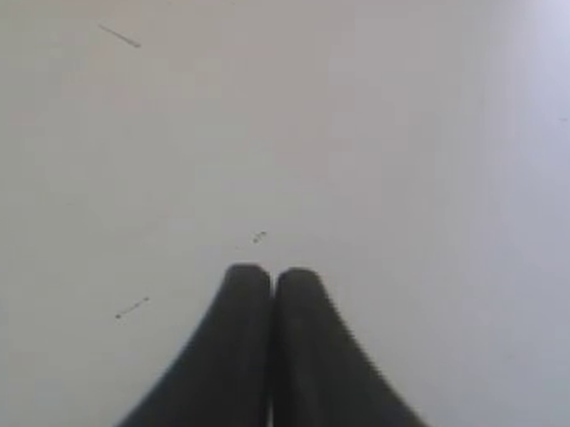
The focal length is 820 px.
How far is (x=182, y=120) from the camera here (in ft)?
1.31

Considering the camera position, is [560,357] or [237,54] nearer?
[560,357]

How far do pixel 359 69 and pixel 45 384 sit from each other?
0.762 ft

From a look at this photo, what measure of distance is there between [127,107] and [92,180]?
56 mm

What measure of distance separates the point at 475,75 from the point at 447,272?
145 millimetres

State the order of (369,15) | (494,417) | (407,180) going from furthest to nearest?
(369,15) > (407,180) > (494,417)

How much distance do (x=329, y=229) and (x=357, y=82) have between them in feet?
0.36

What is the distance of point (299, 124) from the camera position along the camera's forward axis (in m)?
0.40

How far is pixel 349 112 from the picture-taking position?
1.335 feet

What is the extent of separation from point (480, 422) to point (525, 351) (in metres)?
0.04

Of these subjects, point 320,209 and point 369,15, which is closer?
point 320,209

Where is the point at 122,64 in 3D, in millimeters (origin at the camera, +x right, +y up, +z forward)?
(-87, 80, 433)

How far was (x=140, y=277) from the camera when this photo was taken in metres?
0.33

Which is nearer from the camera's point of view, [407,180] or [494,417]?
[494,417]

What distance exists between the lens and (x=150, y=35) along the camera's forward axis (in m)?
0.46

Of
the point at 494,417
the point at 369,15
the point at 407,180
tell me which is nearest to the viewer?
the point at 494,417

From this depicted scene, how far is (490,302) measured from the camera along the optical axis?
1.055 ft

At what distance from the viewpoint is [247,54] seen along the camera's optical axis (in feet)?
1.46

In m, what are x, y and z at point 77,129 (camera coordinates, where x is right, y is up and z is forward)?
(-0.099, 0.040, 0.391)

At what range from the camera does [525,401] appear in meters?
0.29

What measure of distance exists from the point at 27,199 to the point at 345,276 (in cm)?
14.0

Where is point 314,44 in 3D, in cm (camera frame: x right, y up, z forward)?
(1.6, 9.4, 45.2)

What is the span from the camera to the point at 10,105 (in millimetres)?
404
